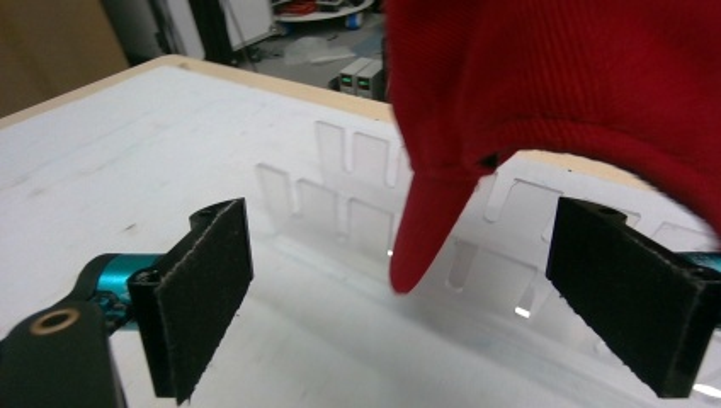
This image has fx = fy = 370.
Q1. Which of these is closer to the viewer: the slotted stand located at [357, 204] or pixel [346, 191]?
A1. the slotted stand located at [357, 204]

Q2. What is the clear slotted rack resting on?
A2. a white tabletop

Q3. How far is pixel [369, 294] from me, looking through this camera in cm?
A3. 24.3 cm

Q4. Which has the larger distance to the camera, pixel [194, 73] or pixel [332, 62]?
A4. pixel [332, 62]

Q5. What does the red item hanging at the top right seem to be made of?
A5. It seems to be made of ribbed fabric.

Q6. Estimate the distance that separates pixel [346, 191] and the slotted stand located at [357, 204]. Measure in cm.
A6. 9.5 cm

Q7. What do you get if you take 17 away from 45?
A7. Taking 17 away from 45 leaves 28.

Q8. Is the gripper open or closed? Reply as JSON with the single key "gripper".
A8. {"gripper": "open"}

